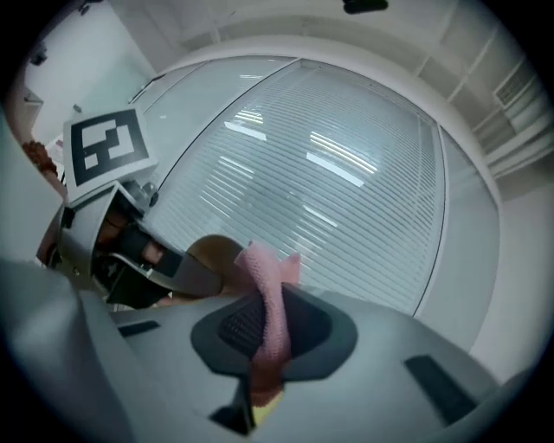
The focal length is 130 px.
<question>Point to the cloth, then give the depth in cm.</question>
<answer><269, 303>, 9 centimetres</answer>
